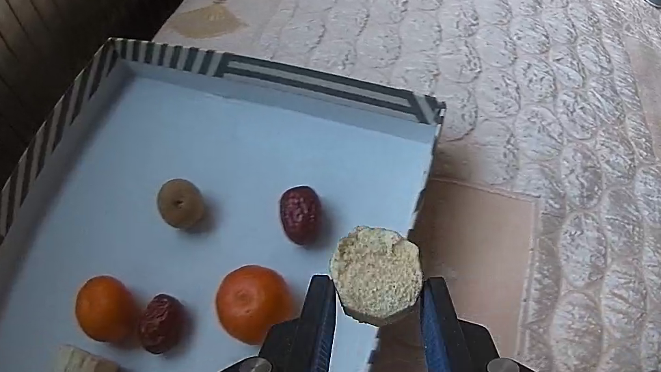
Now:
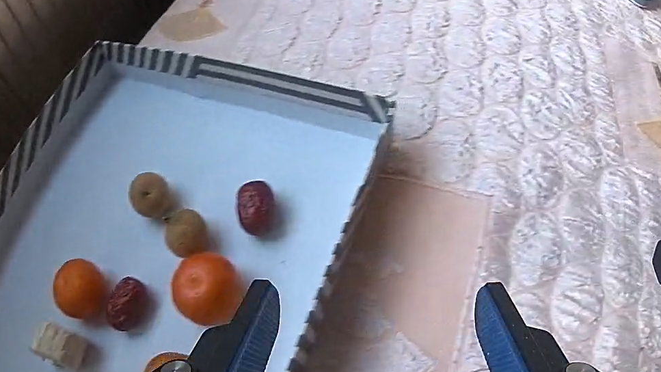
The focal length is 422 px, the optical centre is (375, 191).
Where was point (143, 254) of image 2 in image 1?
[175, 268]
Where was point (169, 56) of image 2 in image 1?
[194, 53]
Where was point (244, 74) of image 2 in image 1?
[279, 72]
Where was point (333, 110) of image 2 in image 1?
[376, 110]
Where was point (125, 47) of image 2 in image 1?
[142, 44]
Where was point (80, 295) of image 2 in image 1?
[108, 315]
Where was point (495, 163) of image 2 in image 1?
[538, 164]
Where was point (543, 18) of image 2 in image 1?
[567, 17]
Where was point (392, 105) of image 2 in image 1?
[442, 106]
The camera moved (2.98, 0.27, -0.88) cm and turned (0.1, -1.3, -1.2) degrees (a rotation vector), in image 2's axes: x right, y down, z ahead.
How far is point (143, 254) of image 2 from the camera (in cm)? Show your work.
In image 1: (175, 268)
Lens distortion: too large to triangulate
Depth by eye ≈ 20.4 cm
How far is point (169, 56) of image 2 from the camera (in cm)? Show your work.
In image 1: (194, 53)
Lens distortion: too large to triangulate
Depth by eye ≈ 23.3 cm
